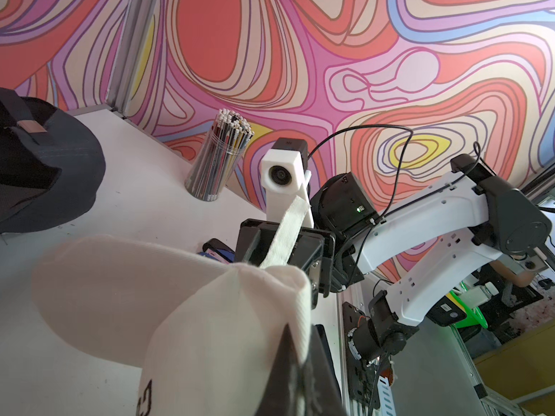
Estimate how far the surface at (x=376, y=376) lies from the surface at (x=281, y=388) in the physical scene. 54.1 cm
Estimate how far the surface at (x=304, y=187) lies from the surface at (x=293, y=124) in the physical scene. 44.8 cm
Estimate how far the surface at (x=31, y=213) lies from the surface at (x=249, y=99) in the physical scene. 47.1 cm
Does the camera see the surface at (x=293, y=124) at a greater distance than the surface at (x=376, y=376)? yes
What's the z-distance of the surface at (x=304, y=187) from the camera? 22.2 cm
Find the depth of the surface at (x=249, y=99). 62.0 cm
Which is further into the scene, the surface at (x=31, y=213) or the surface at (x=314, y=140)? the surface at (x=314, y=140)
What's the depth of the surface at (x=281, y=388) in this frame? 6.5 cm
